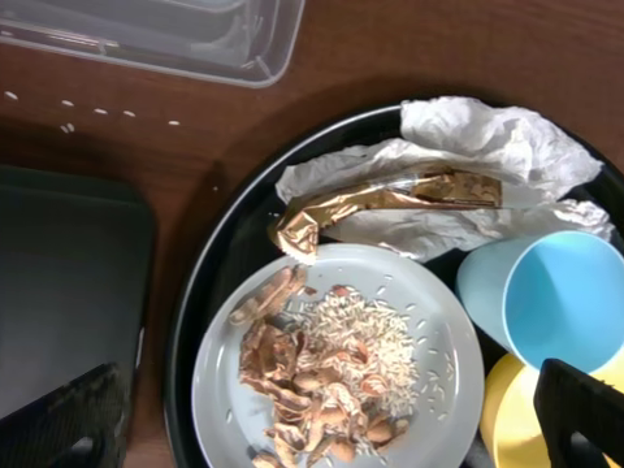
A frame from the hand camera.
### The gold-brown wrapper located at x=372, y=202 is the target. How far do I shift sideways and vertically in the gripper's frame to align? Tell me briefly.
Move 2.5 cm right and 2.9 cm down.

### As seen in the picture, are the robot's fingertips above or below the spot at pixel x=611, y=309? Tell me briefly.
In the picture, the robot's fingertips are below the spot at pixel x=611, y=309.

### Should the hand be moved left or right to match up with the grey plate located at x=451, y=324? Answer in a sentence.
With the gripper as reference, the grey plate located at x=451, y=324 sits to the right.

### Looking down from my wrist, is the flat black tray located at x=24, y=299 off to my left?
Yes

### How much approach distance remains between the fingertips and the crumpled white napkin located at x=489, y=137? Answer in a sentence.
The along-axis distance from the fingertips to the crumpled white napkin located at x=489, y=137 works out to 20.6 cm.

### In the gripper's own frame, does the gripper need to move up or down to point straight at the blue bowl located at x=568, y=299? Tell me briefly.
You'd move down.

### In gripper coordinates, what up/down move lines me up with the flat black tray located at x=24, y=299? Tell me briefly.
The gripper should go 8.0 cm down.

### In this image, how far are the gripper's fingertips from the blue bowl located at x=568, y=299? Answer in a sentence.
The distance from the fingertips to the blue bowl located at x=568, y=299 is 21.9 cm.

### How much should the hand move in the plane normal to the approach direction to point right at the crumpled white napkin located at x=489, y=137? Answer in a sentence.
The planar move that aligns the end effector with the crumpled white napkin located at x=489, y=137 is 10.2 cm right and 0.8 cm up.

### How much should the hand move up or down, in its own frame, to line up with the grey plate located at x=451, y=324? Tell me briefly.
You'd move 10.8 cm down.

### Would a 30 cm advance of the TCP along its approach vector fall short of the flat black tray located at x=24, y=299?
No

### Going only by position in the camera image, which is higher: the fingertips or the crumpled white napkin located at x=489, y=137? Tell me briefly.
In the camera image, the crumpled white napkin located at x=489, y=137 appears higher than the fingertips.

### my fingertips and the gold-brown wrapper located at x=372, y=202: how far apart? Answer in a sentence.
Right now, the gold-brown wrapper located at x=372, y=202 is 18.9 cm from the gripper tips.

